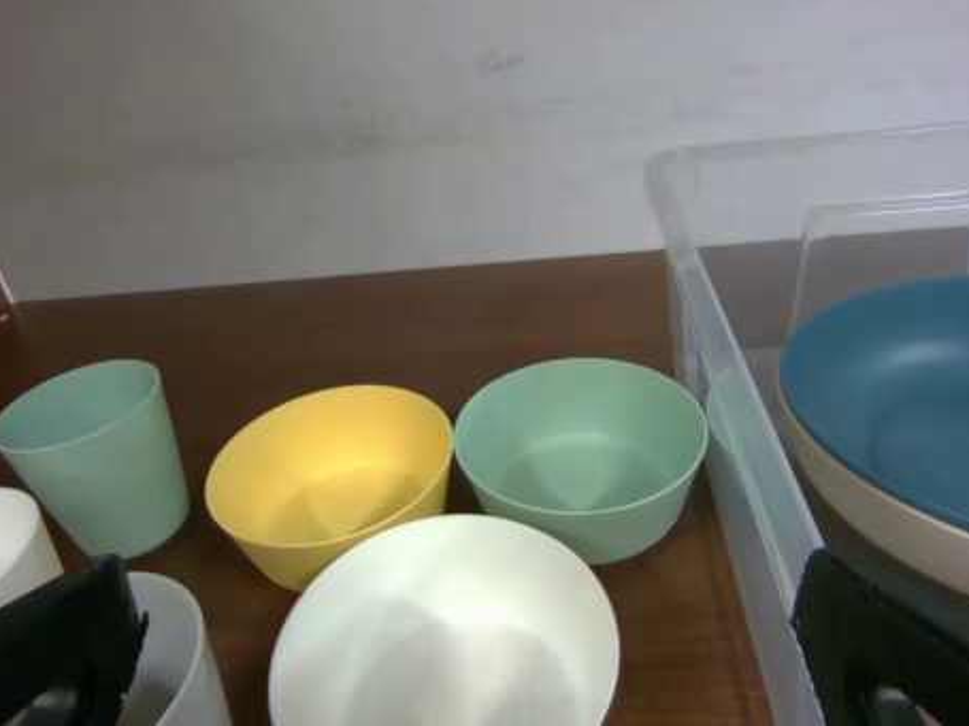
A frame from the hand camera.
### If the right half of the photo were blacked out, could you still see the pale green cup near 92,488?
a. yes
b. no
a.

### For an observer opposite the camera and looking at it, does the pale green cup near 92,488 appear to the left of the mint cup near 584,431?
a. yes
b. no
b.

